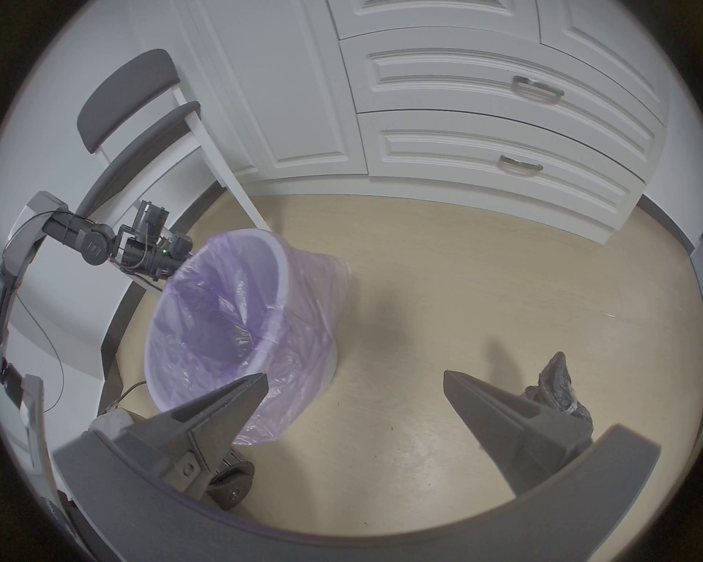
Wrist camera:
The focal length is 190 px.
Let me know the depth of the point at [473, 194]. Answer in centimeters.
43.6cm
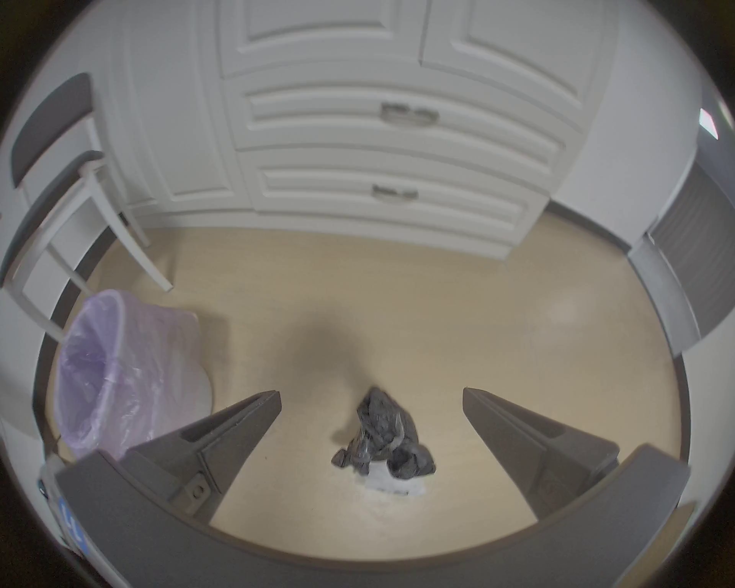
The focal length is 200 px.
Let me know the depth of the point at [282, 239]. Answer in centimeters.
55.5cm
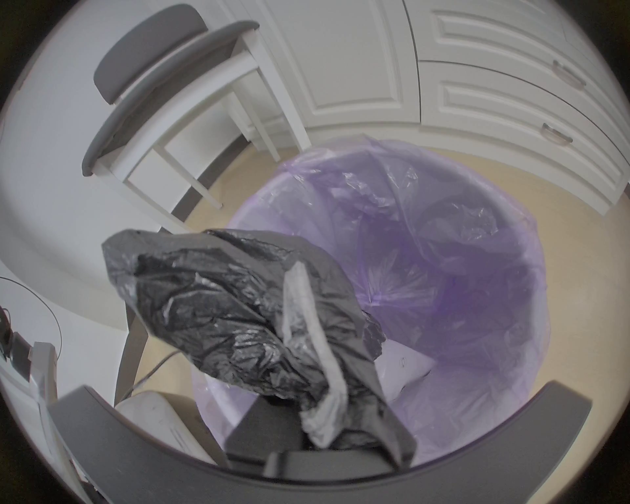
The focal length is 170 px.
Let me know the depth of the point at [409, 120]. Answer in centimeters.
37.4cm
